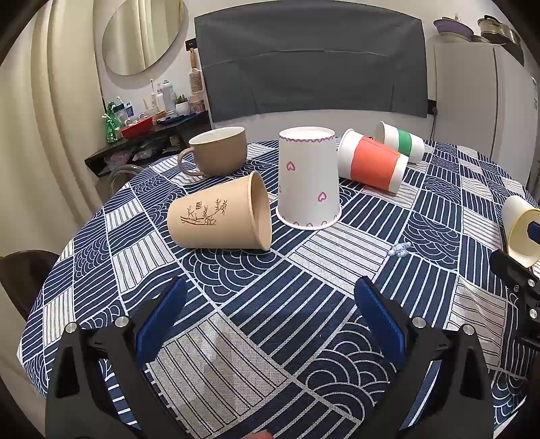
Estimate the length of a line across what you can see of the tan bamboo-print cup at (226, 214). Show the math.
True size ~ 10.3 cm
Opposite edges: (166, 220), (270, 210)
Size in pixels = sqrt((270 - 166)**2 + (220 - 210)**2) = 104 px
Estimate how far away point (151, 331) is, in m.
0.07
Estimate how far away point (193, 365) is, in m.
0.11
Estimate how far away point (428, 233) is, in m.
0.18
